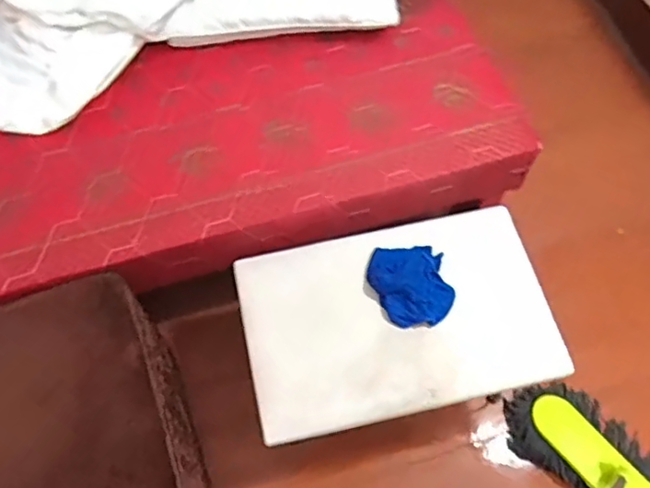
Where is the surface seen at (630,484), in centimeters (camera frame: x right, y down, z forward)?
(54.6, 43.0, 107.5)

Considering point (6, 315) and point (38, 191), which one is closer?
point (6, 315)

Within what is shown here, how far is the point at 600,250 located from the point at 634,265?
0.082 metres

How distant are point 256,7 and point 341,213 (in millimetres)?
402

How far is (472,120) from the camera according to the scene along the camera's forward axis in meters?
1.077

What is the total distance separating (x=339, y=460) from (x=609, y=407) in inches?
24.43

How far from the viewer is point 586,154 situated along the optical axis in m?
1.499

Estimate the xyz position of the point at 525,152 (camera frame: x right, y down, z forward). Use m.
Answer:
(0.337, -0.154, 1.013)

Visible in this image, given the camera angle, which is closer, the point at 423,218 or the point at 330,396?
the point at 330,396

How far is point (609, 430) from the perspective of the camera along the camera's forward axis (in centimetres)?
116.0

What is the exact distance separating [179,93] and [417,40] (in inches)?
18.29

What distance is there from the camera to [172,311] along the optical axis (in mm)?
1242

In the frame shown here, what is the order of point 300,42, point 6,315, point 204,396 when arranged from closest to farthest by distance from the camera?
point 6,315 < point 300,42 < point 204,396

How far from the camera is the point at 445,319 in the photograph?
0.950 m

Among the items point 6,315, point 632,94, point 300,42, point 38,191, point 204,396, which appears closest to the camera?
point 6,315

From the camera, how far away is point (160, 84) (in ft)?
3.563

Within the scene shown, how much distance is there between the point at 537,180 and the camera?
1529mm

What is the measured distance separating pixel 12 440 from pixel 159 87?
624mm

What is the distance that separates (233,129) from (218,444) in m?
0.618

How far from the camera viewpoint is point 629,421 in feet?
4.312

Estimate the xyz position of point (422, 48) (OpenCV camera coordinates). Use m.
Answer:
(0.189, -0.380, 1.168)

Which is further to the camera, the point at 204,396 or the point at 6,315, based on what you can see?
the point at 204,396

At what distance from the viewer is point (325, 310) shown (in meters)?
0.967
